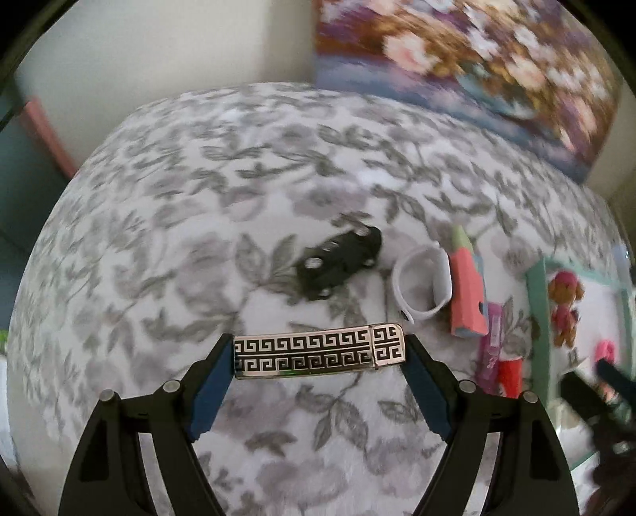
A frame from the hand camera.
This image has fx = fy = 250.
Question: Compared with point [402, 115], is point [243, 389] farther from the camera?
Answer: no

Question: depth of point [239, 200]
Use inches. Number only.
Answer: 8.9

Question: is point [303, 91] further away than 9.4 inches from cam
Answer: yes

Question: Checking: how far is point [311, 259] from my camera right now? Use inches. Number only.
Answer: 6.5

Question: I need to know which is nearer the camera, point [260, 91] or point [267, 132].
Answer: point [267, 132]

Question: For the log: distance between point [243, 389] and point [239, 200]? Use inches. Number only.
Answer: 6.8

